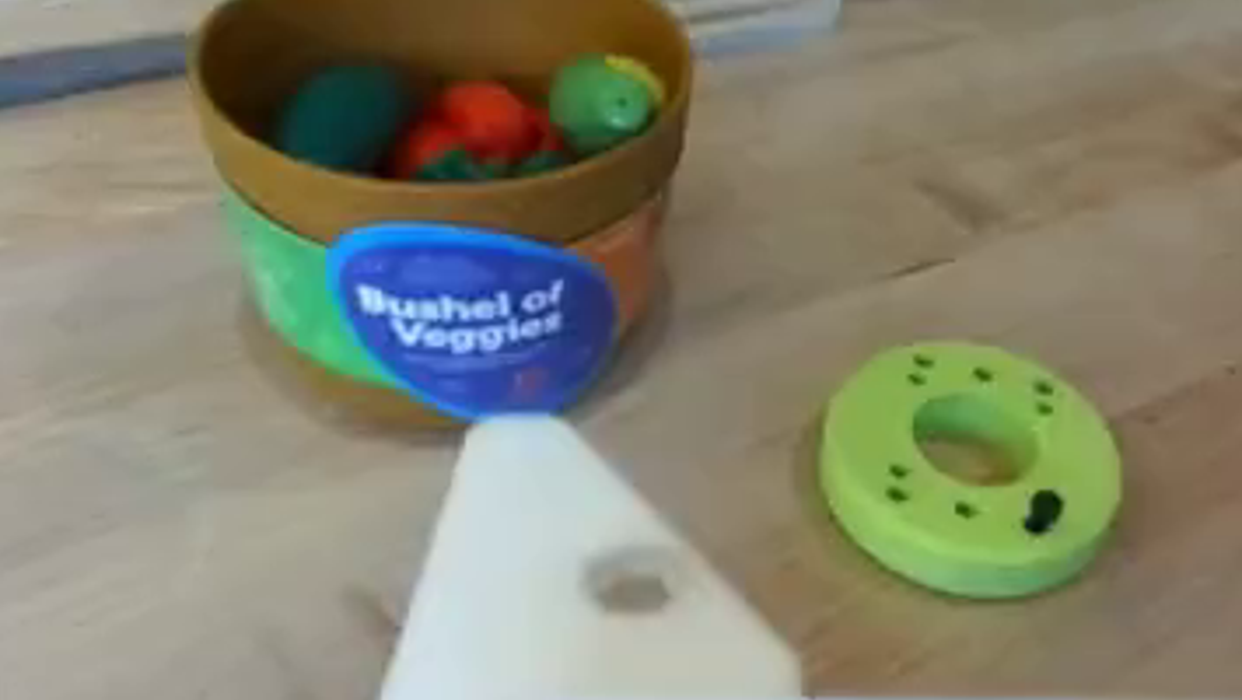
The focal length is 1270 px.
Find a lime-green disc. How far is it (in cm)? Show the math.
Position in the image: (991, 530)
Edge pixels: (820, 470), (1117, 470)
Size in the image = 1117 - 820 = 297 px
Real size ≈ 8.7 cm
Distance from the camera = focal length · real size / size in the image = 1270 · 8.7 / 297 = 37.2 cm
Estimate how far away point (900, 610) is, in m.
0.347
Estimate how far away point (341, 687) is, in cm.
30.8
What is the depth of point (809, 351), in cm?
42.5
